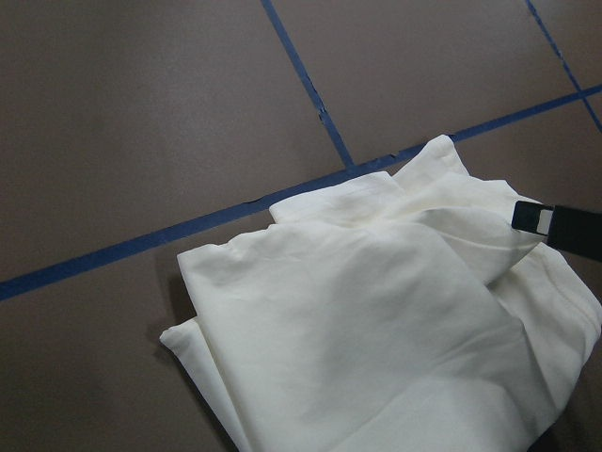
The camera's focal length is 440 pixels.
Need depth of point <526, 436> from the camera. Roughly 317 mm from the viewpoint.
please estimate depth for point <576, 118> I'd estimate 543 mm.
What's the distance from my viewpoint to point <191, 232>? About 297 mm from the camera.
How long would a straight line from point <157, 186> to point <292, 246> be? roughly 100 mm
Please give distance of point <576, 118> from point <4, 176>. Around 601 mm.
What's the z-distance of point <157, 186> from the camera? I'd say 297 mm.
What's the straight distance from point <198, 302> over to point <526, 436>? ~255 mm
